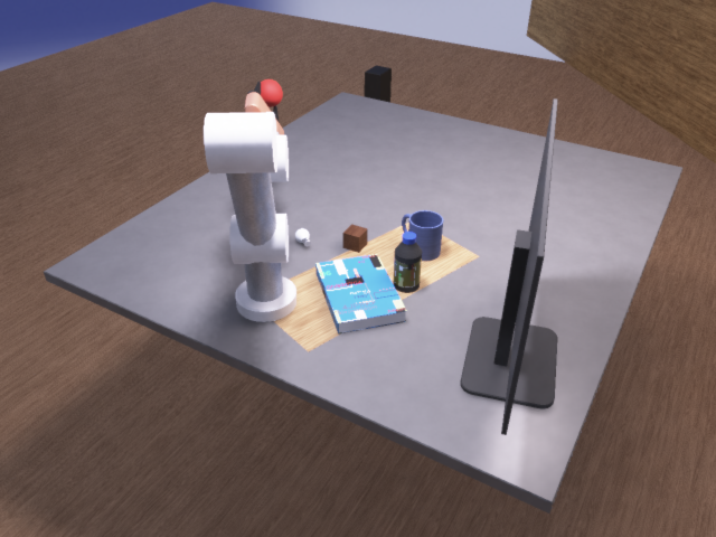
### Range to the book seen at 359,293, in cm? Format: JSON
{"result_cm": 137}

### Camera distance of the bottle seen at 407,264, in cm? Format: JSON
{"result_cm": 138}

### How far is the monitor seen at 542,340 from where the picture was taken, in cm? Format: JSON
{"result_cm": 129}

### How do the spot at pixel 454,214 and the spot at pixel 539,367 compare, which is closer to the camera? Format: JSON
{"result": "spot at pixel 539,367"}

